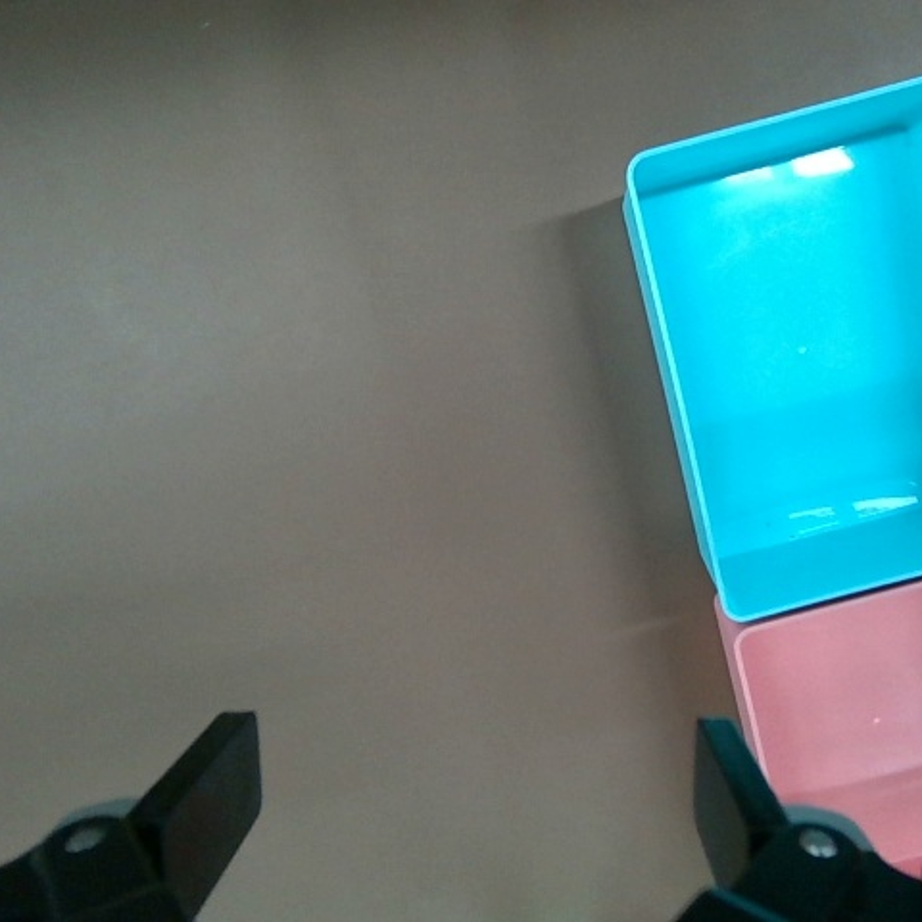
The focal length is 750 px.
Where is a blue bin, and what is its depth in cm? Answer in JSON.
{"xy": [832, 248], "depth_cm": 56.7}
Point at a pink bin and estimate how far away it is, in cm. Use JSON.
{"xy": [919, 709], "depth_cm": 63.9}
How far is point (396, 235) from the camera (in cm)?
56.1
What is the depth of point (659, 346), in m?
0.553
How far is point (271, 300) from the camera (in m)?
0.568
